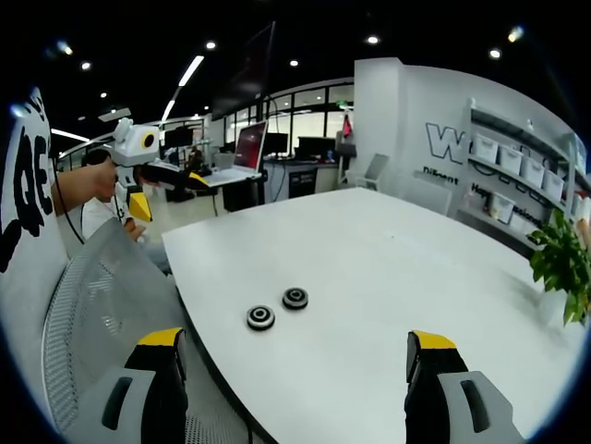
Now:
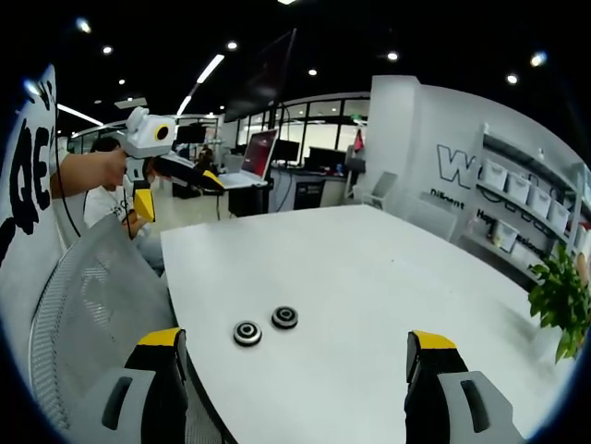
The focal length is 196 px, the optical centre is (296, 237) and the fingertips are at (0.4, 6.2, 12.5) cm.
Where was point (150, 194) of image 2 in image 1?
[145, 197]
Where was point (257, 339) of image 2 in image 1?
[270, 322]
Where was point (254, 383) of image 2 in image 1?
[272, 366]
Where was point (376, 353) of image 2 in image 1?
[385, 328]
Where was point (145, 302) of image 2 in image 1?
[156, 302]
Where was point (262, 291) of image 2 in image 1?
[269, 277]
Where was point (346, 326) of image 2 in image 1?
[354, 302]
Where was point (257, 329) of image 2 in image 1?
[269, 312]
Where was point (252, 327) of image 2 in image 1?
[265, 311]
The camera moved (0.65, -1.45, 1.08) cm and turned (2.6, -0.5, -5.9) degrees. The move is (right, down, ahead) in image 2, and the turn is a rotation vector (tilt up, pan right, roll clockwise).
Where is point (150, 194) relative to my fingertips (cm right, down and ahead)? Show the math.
Same point in image 1: (145, 197)
Lens distortion: too large to triangulate
Estimated depth ≈ 19.0 cm
Right of the camera ≈ -18.1 cm
Down from the camera ≈ -5.3 cm
From the fingertips = (right, down, depth) − fingertips = (-18.1, -5.3, 19.0) − (0.4, 6.2, 12.5) = (-18.5, -11.5, 6.5) cm
If I closed now, would that point be between the fingertips? no
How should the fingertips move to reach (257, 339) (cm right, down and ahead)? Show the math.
Same point in image 1: (270, 322)
Lens distortion: too large to triangulate
Estimated depth ≈ 25.4 cm
Right of the camera ≈ -5.8 cm
Down from the camera ≈ 14.8 cm
From the fingertips = (right, down, depth) − fingertips = (-5.8, 14.8, 25.4) − (0.4, 6.2, 12.5) = (-6.2, 8.6, 12.9) cm
If I closed now, would that point be between the fingertips? no
